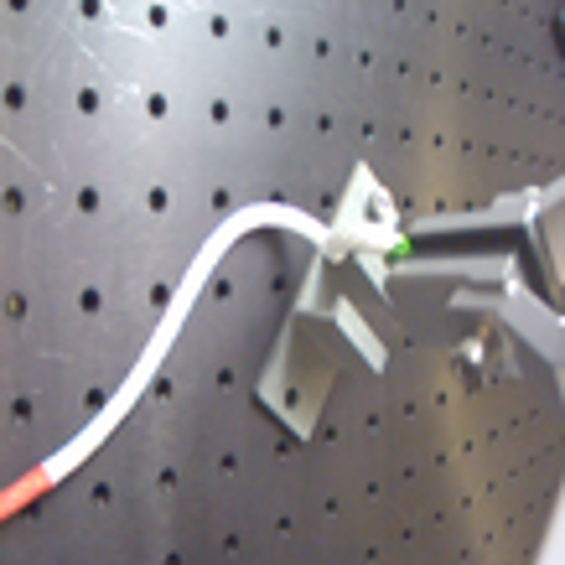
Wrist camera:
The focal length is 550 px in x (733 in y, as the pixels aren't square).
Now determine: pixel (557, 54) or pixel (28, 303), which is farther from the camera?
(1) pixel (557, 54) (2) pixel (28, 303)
(1)
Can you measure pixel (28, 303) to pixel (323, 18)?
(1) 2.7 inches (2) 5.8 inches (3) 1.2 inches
(2)
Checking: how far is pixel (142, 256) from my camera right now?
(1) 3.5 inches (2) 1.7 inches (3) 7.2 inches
(3)
